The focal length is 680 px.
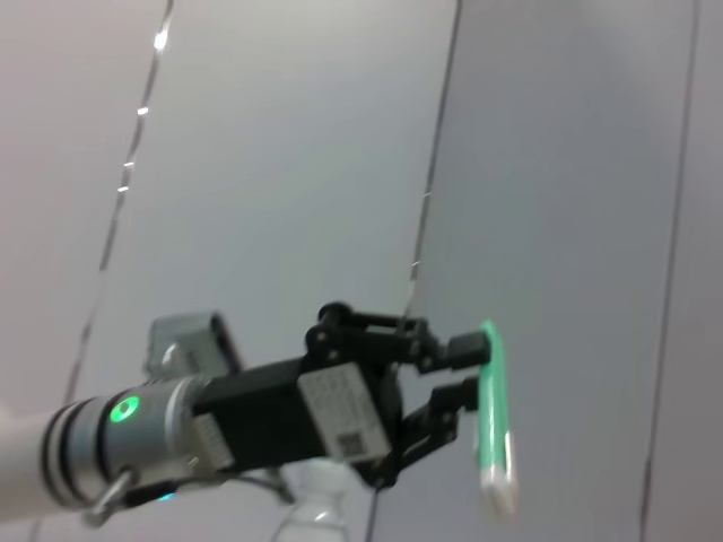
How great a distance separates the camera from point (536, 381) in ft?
2.42

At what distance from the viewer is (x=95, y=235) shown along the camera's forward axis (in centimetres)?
78.5

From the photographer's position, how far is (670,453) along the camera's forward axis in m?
0.59

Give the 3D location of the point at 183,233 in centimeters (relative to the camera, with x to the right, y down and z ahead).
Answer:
(-22.5, -4.8, 83.0)

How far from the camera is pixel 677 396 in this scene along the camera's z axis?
1.971ft

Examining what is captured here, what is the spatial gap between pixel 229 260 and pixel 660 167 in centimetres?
49.9

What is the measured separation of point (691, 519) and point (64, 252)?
67.5 cm

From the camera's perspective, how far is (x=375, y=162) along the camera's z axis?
95.6 centimetres

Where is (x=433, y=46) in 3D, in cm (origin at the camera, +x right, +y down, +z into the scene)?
(9.4, -33.4, 101.5)

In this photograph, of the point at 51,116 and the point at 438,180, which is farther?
the point at 438,180

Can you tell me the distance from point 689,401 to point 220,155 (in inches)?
23.25

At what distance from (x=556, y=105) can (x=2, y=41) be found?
2.061 feet

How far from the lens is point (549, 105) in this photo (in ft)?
2.71

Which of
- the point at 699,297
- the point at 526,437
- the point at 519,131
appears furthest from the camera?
the point at 519,131

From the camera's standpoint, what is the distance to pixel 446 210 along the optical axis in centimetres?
94.6

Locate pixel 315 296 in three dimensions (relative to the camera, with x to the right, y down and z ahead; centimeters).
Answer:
(-7.1, 3.2, 90.0)

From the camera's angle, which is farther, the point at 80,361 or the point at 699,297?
the point at 80,361

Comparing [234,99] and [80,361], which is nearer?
[80,361]

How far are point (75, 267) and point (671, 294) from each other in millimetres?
623

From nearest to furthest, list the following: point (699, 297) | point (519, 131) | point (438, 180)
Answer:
point (699, 297) → point (519, 131) → point (438, 180)

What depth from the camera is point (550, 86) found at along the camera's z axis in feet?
2.73

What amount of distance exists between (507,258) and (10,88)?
591 mm

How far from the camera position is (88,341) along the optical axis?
77.7 centimetres
